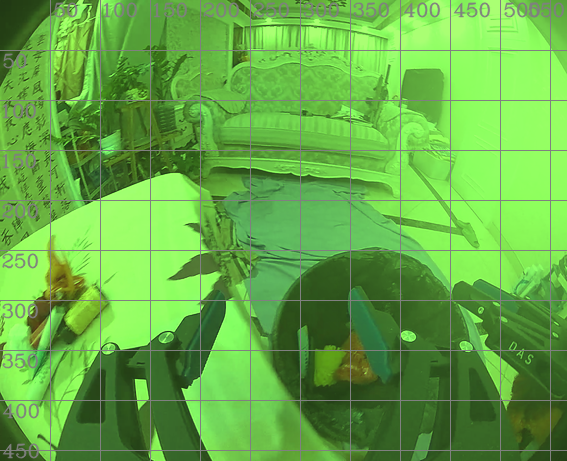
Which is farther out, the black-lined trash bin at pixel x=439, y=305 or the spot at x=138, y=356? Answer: That's the black-lined trash bin at pixel x=439, y=305.
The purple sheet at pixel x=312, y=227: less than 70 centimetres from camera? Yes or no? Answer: no
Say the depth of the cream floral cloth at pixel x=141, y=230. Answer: Estimated at 23.0 centimetres.
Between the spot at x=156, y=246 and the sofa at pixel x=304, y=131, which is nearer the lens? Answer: The spot at x=156, y=246, I think.
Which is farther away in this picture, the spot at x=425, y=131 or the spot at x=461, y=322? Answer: The spot at x=425, y=131.
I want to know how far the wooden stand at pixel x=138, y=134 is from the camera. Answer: Roughly 106.9 centimetres from the viewpoint.
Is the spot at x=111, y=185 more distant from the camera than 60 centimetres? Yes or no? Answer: yes
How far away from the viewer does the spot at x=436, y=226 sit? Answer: Looks like 135.4 centimetres.
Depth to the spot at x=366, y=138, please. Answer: Its depth is about 133.6 centimetres.
